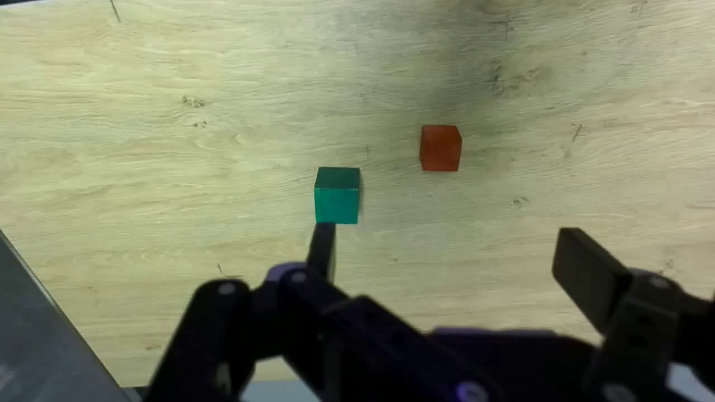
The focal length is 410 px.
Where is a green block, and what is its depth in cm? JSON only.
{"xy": [338, 179], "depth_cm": 48.0}
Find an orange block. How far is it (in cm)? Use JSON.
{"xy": [440, 148], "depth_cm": 44.5}
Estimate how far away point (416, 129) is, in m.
0.465
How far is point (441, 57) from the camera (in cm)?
42.3
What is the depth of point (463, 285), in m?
0.603
